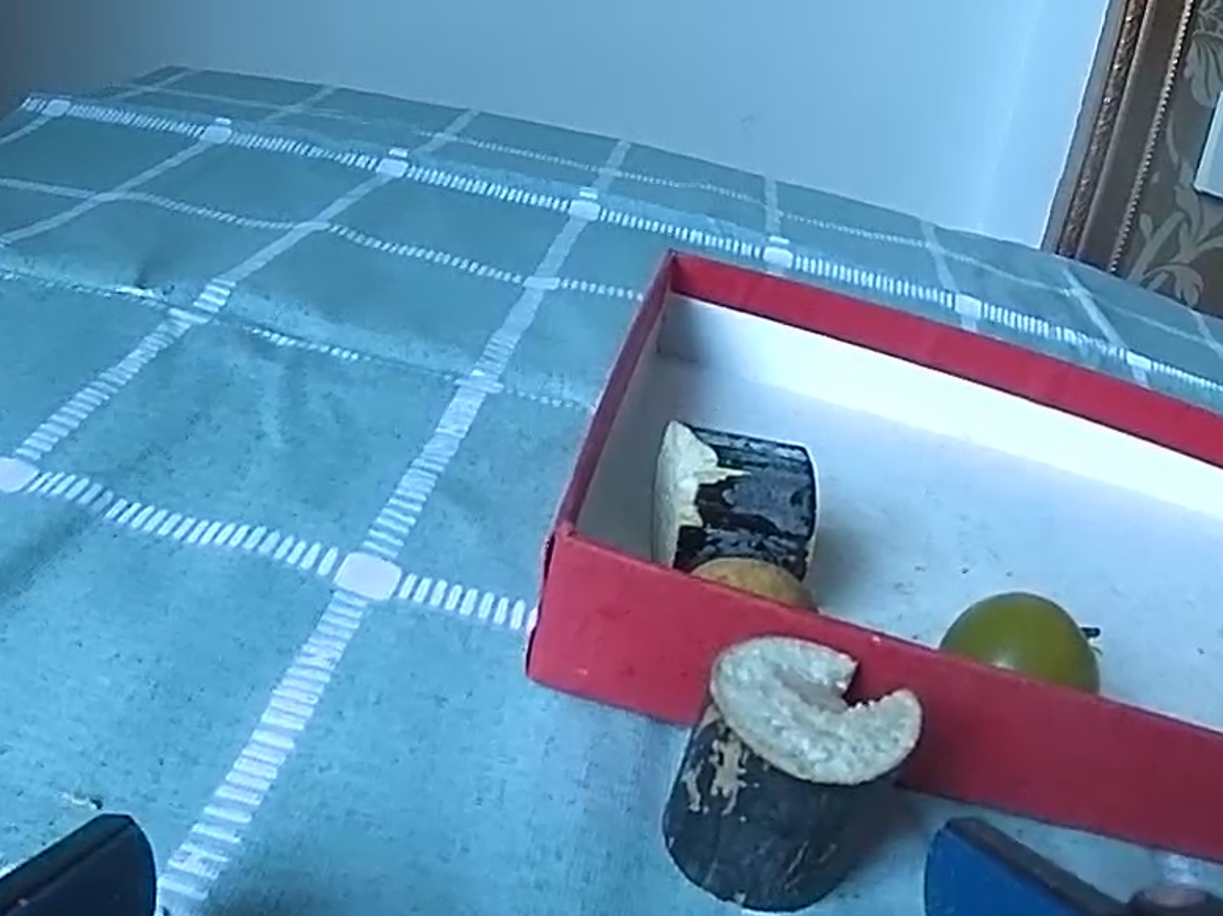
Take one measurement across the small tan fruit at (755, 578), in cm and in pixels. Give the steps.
True size ≈ 1.9 cm
Edge pixels: (709, 563), (805, 594)
Size in the image = √((805 - 709)² + (594 - 563)²) = 101 px
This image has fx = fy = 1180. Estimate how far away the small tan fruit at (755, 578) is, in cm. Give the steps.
Distance = focal length × true size / size in the image = 1180 × 1.9 / 101 = 22.2 cm
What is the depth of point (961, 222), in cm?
92.2
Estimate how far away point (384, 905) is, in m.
0.176
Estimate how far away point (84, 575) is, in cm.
23.1
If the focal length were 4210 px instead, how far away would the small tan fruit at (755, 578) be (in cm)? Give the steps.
Distance = focal length × true size / size in the image = 4210 × 1.9 / 101 = 79.2 cm
